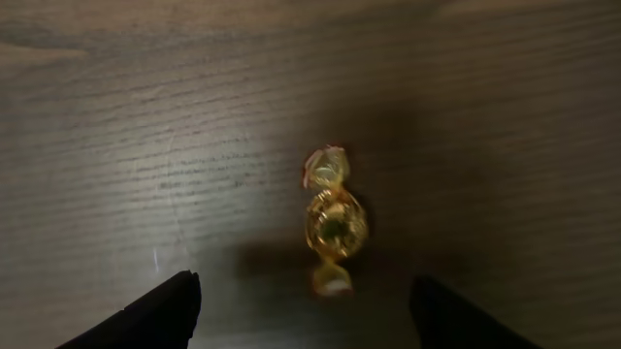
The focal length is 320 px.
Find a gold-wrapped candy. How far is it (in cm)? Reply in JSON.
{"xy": [337, 227], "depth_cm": 11.6}
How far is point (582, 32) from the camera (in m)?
0.127
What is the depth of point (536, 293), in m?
0.130
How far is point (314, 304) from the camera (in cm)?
12.6
